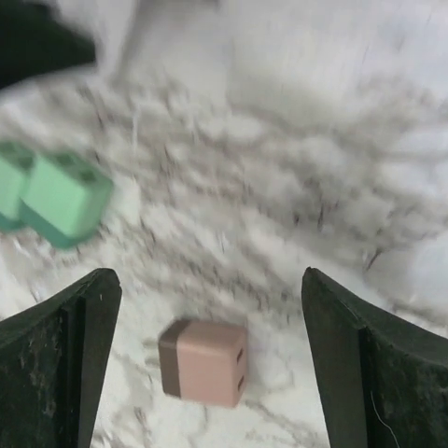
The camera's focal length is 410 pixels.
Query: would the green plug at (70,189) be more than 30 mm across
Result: yes
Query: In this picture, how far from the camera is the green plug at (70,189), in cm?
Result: 22.0 cm
